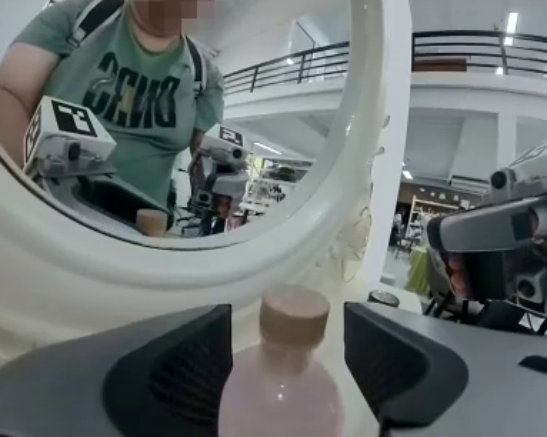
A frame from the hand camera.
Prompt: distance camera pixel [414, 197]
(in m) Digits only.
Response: 5.78

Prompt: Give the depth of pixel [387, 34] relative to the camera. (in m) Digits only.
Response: 0.26

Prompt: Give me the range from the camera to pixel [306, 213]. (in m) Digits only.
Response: 0.24

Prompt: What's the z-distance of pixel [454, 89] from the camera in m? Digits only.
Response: 1.82

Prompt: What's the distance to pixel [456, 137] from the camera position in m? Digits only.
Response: 2.67

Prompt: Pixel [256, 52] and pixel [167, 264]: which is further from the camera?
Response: pixel [256, 52]

